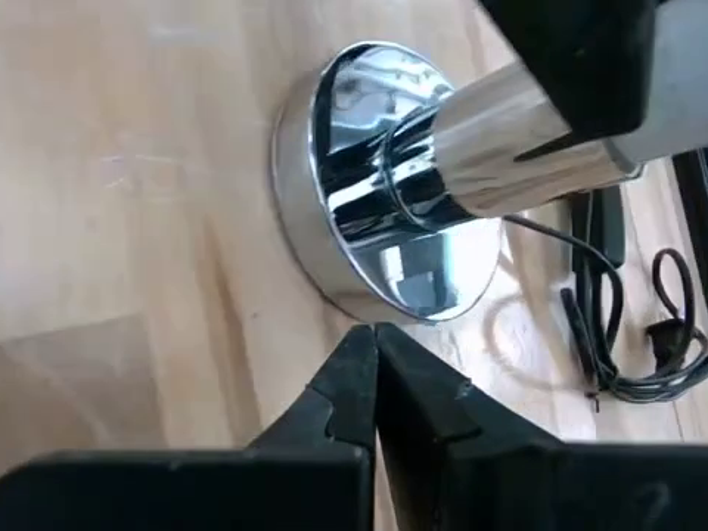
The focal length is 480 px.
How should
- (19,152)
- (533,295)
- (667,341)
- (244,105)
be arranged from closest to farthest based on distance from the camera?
(19,152)
(244,105)
(533,295)
(667,341)

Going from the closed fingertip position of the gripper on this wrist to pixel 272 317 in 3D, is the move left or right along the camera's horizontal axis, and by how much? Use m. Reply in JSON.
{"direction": "left", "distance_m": 0.029}

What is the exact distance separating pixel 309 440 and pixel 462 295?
0.12 meters

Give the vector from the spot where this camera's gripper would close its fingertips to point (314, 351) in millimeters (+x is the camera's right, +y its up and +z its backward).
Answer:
(-18, -6, -31)

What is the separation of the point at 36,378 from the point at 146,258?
0.03 metres

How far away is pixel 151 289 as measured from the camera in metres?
0.11

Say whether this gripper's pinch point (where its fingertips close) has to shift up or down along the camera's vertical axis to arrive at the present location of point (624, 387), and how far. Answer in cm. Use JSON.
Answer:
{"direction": "down", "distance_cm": 4.8}

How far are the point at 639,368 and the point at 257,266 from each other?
0.882ft

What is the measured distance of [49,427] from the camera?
9.3 cm

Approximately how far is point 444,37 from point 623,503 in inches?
8.63

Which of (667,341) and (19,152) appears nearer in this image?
(19,152)

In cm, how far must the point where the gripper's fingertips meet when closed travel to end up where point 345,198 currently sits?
4.9

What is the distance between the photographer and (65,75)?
106 millimetres

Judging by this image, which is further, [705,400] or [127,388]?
[705,400]

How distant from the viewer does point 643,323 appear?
31.8 centimetres

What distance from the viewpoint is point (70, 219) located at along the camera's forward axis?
10.2cm

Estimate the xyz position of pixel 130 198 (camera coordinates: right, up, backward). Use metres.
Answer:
(-0.053, 0.016, -0.112)

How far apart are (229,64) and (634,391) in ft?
0.88

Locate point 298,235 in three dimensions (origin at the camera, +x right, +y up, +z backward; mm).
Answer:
(-16, 9, -140)

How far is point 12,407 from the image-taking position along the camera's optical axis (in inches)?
3.52

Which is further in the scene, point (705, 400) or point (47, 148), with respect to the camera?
point (705, 400)

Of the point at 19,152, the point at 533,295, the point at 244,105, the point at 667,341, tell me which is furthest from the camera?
the point at 667,341

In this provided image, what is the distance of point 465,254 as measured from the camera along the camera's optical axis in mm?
172

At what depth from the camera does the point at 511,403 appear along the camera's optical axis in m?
0.20

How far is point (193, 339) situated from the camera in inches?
4.58

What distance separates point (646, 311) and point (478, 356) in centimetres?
19.5

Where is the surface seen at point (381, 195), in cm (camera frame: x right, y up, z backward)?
(0.8, 2.1, -14.1)
